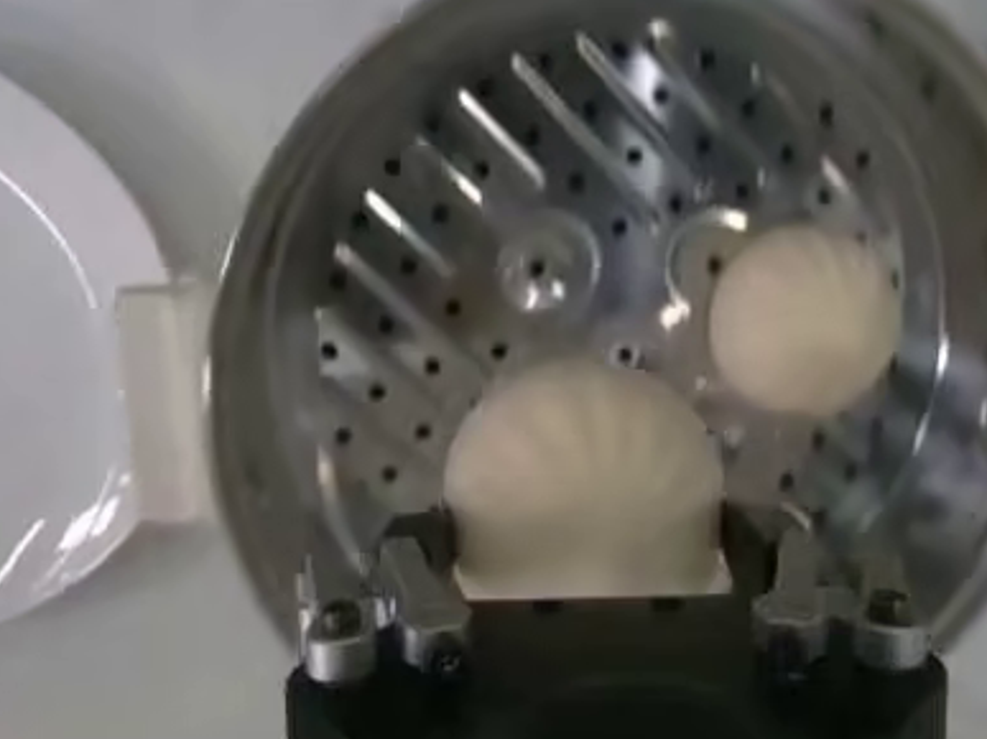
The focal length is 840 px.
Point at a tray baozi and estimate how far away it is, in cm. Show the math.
Position in the image: (807, 314)
Endpoints: (712, 291), (894, 352)
Span in the image = √((894 − 712)² + (352 − 291)²) = 192 px
True span ≈ 7.2 cm
Depth = focal length × true span / span in the image = 840 × 7.2 / 192 = 31.5 cm
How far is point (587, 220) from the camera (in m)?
0.334
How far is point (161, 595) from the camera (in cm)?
49.7
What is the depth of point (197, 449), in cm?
28.0
